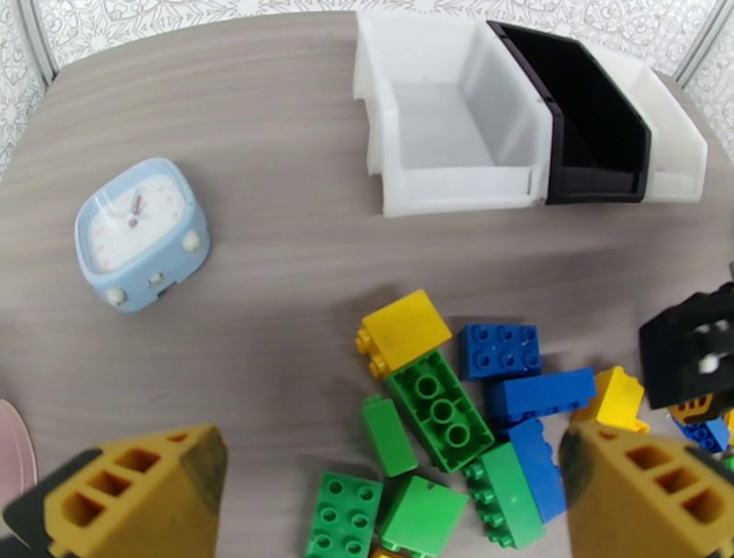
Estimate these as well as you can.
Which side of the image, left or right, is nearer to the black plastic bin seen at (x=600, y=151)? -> right
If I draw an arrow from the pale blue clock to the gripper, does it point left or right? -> right
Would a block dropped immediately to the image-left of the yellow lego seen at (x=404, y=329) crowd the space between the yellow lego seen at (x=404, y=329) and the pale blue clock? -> yes
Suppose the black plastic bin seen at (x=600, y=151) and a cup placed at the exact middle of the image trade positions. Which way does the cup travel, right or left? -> right
